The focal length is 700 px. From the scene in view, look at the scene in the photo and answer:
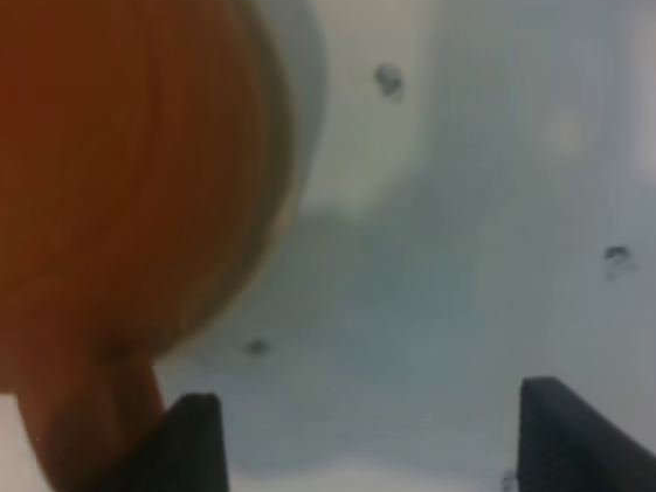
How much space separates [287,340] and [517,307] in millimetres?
57

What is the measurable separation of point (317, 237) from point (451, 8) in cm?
6.3

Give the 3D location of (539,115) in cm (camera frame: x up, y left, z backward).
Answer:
(3.2, -5.2, -17.2)

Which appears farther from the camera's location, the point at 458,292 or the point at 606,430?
the point at 458,292

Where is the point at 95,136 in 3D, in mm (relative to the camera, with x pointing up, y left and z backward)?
(22, 47, -143)

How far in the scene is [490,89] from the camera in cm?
17.0

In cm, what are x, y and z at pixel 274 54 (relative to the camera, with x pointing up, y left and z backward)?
(4.4, 1.2, -16.0)

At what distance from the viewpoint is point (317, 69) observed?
0.531 feet

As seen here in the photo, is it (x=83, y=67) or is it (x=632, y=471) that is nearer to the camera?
(x=632, y=471)

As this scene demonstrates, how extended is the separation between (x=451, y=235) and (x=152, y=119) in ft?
0.241

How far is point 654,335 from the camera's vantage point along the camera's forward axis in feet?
0.585

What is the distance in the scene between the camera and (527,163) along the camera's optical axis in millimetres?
172

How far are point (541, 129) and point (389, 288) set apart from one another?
0.178 feet

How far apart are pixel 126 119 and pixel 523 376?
10.9 centimetres

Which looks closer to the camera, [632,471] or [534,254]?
[632,471]

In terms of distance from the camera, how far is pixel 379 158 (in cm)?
16.5

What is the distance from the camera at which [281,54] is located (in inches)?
6.31

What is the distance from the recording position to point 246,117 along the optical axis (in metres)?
0.158

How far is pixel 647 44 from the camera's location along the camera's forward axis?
17.7cm

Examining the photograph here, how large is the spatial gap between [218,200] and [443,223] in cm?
5.4

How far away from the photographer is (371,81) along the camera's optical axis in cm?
16.4
